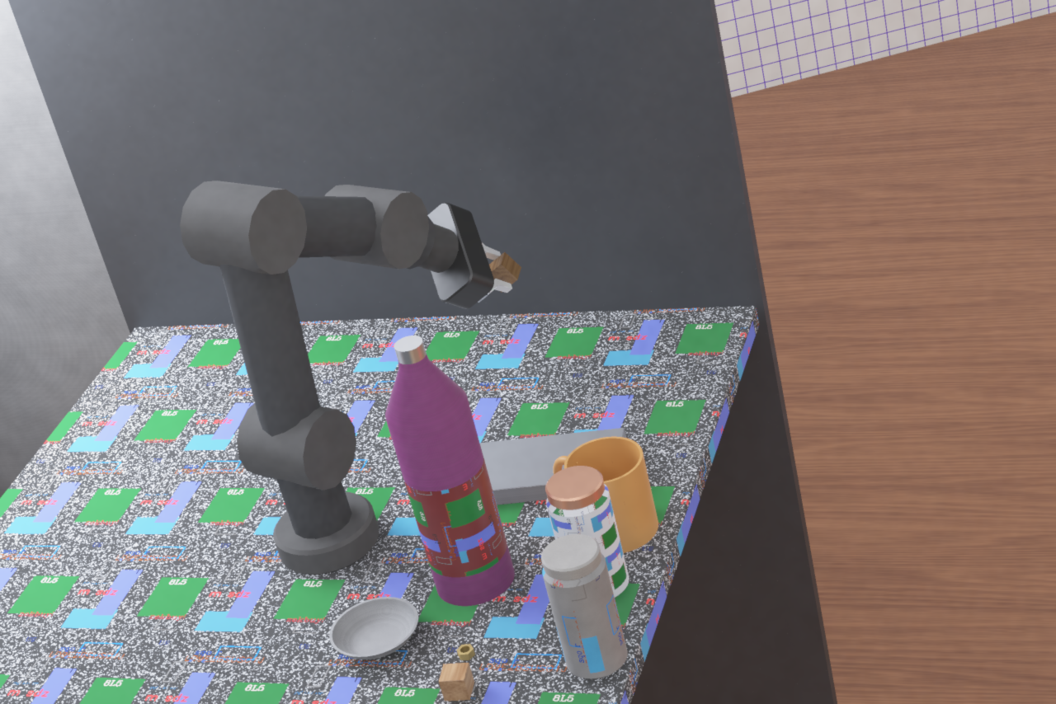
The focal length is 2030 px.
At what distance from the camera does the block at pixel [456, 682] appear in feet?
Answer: 6.7 feet.
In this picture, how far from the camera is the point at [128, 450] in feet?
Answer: 8.6 feet.
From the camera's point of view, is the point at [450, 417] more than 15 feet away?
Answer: Nope.
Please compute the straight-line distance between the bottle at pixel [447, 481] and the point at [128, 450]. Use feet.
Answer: 2.2 feet.
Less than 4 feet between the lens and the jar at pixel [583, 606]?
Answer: Nope.
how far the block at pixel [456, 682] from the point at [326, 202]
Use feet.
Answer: 1.8 feet.
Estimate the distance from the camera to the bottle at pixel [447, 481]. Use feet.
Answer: 6.9 feet.
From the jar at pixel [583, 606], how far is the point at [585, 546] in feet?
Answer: 0.2 feet.
